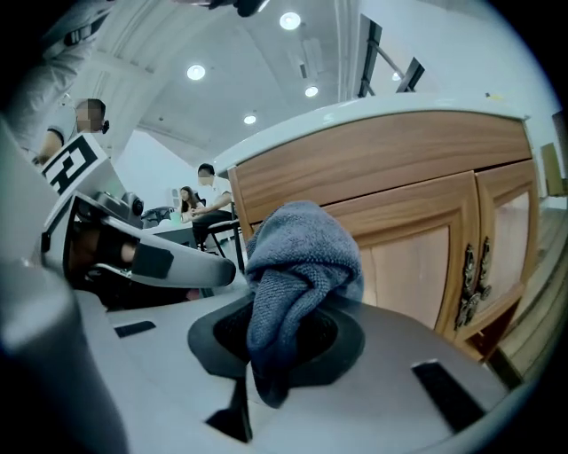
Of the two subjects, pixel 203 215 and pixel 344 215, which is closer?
pixel 344 215

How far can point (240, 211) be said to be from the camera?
150 mm

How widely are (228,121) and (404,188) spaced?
6.399 meters

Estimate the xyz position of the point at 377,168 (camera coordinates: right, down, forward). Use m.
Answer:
(0.085, -0.049, 0.102)

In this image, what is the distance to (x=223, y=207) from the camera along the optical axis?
4.350 feet

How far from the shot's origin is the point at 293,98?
4138 mm

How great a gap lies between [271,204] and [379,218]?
0.107 m

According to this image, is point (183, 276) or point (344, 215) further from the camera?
point (344, 215)

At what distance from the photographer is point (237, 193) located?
0.148 meters

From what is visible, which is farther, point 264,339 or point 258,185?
point 258,185

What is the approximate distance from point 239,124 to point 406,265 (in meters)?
6.537

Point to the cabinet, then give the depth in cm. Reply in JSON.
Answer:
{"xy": [372, 177], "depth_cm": 10.5}

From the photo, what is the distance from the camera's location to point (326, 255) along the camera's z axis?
0.070 metres

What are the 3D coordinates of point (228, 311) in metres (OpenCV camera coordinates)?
(-0.031, 0.051, 0.065)

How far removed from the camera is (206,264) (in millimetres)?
90

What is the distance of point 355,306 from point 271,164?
0.139 metres

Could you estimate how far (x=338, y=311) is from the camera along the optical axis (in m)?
0.064

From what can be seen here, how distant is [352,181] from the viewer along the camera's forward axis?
0.363ft
